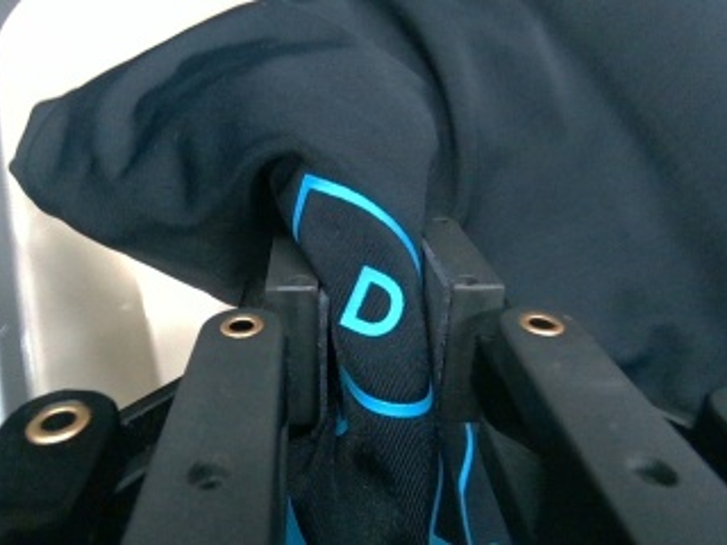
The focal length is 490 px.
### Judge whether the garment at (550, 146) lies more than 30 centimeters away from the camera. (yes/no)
no

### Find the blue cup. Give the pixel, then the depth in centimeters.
I can't find the blue cup in this picture.

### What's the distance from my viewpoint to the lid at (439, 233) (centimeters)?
I can't spot any lid.

